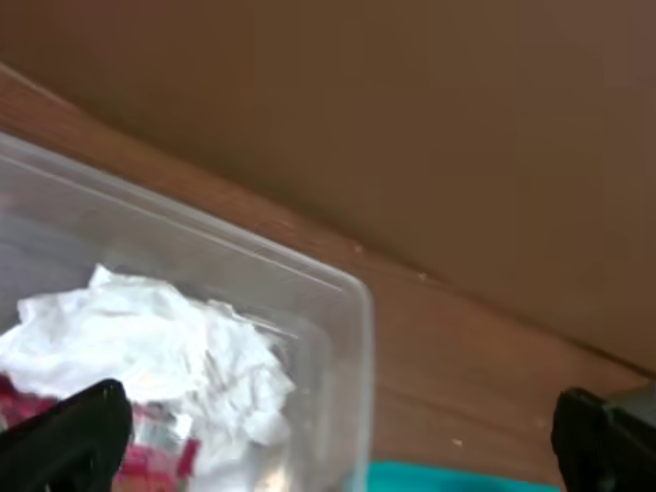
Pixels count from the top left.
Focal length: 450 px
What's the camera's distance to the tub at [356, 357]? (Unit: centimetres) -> 32.3 centimetres.
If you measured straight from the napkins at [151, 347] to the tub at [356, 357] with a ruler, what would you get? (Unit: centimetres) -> 14.4 centimetres.
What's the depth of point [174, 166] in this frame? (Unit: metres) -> 0.452 metres.
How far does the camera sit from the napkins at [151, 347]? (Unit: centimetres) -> 31.2 centimetres.
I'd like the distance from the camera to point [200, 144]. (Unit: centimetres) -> 44.2 centimetres.
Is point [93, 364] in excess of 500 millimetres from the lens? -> No.
